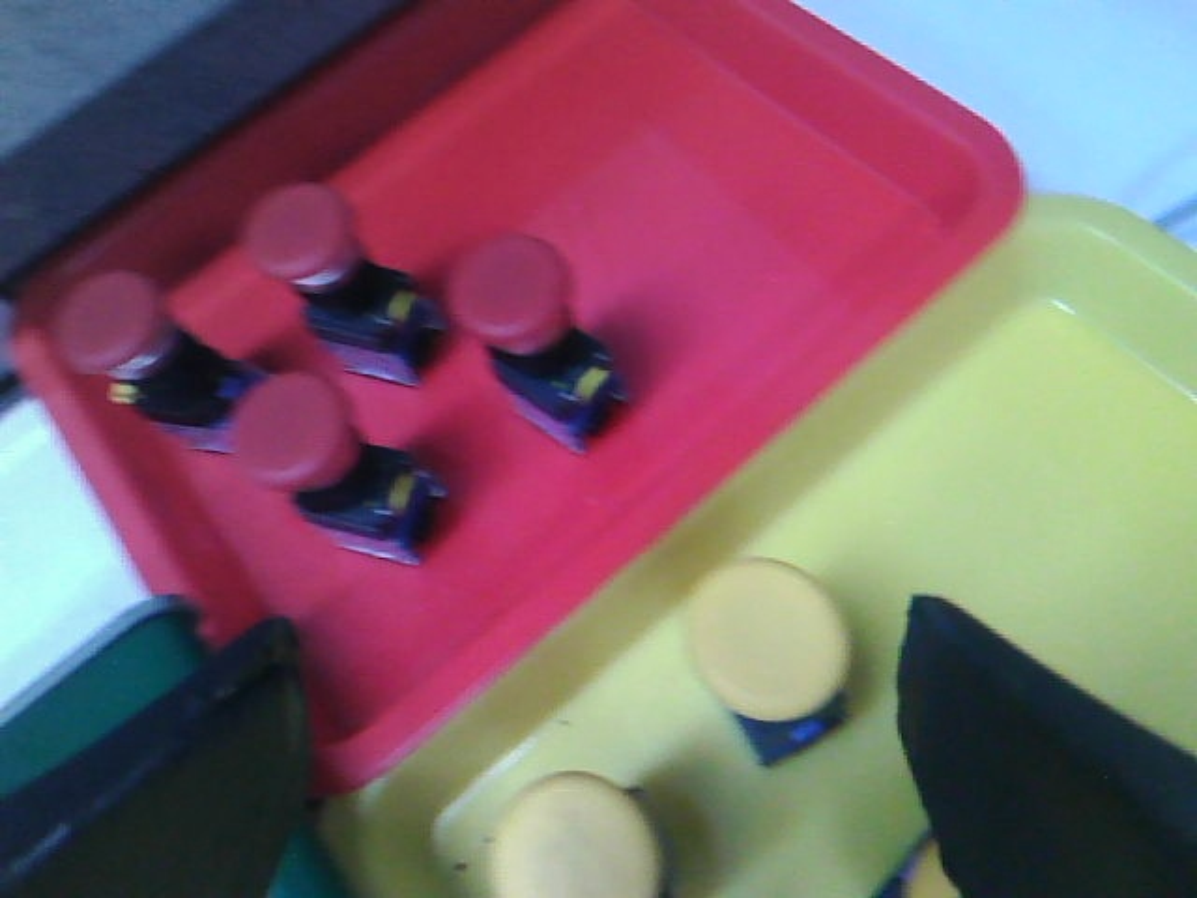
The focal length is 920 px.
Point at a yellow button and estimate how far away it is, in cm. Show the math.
Pixel: (771, 653)
Opposite edges: (730, 566), (804, 715)
Span in the image = sqrt((804 - 730)^2 + (715 - 566)^2) = 166 px
Physical span ≈ 3.8 cm
Depth = focal length * physical span / span in the image = 920 * 3.8 / 166 = 21.1 cm
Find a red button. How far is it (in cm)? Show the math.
Pixel: (509, 289)
Opposite edges: (447, 294), (569, 294)
Span in the image = 569 - 447 = 122 px
Physical span ≈ 3.7 cm
Depth = focal length * physical span / span in the image = 920 * 3.7 / 122 = 27.9 cm
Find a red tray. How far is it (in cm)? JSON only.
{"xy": [758, 195], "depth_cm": 36.5}
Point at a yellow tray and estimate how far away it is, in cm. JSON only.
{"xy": [999, 466], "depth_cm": 30.1}
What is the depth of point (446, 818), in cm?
28.4
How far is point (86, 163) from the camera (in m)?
0.333
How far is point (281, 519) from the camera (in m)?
0.341
